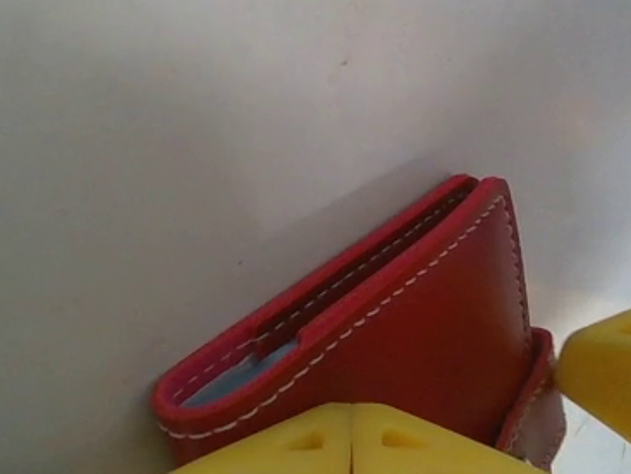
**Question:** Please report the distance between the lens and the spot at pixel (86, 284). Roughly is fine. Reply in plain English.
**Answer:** In this image, the depth of the spot at pixel (86, 284) is roughly 8 centimeters.

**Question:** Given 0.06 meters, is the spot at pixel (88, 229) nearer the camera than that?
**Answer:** No

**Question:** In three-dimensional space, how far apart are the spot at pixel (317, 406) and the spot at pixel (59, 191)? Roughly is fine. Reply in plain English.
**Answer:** The 3D distance between the spot at pixel (317, 406) and the spot at pixel (59, 191) comes to 4 centimeters.

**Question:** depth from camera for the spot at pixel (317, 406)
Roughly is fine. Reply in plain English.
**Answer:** Seen from the camera, the spot at pixel (317, 406) lies at a depth of 9 centimeters.

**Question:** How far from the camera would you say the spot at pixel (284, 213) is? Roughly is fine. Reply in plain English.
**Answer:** In camera coordinates, the spot at pixel (284, 213) has a depth of 10 centimeters.

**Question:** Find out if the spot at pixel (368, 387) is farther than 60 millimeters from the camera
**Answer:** Yes

